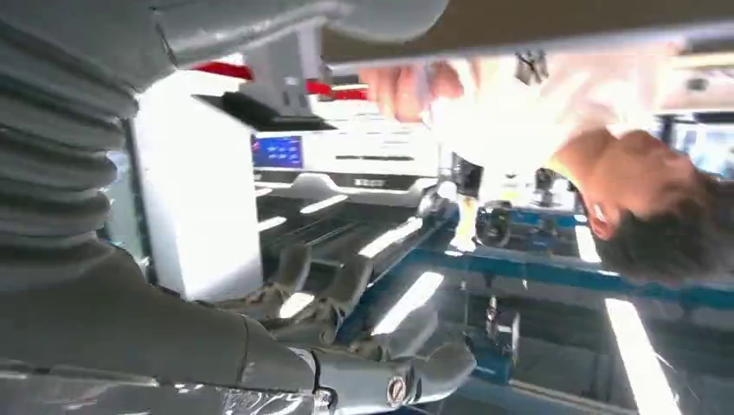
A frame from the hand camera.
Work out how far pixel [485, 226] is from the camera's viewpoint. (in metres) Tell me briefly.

Depth: 1.64 m.

